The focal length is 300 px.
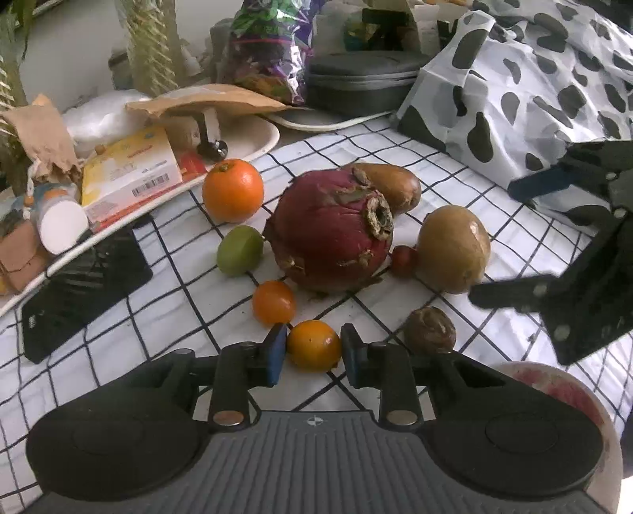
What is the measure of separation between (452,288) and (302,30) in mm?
358

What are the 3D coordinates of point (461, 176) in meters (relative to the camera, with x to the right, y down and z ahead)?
(0.164, -0.097, 0.287)

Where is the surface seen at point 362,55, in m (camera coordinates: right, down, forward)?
(0.069, -0.298, 0.342)

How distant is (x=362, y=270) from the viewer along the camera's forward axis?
16.5cm

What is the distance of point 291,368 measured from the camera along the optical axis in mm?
166

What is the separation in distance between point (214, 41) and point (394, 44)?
0.420 m

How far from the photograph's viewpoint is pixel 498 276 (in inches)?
7.97

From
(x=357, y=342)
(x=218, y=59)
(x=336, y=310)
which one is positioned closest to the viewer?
(x=357, y=342)

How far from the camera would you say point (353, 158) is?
30.2 centimetres

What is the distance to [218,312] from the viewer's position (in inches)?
7.47

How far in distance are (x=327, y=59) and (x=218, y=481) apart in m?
0.430

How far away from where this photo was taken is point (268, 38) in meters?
0.281

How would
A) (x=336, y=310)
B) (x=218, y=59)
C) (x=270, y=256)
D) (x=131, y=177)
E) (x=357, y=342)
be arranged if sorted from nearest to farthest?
1. (x=357, y=342)
2. (x=336, y=310)
3. (x=270, y=256)
4. (x=131, y=177)
5. (x=218, y=59)

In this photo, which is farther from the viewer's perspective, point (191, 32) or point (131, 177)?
point (191, 32)

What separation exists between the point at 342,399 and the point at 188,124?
1.048ft

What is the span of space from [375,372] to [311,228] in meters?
0.083

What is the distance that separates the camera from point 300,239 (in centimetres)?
15.8

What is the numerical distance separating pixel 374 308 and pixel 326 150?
0.648ft

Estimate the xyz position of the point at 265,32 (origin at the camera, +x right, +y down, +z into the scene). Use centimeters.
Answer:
(-5.9, -28.2, 27.5)

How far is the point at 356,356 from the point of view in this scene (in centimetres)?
10.7

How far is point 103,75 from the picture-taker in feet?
1.645

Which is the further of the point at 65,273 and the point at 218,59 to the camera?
the point at 218,59

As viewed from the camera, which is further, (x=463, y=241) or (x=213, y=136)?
(x=213, y=136)
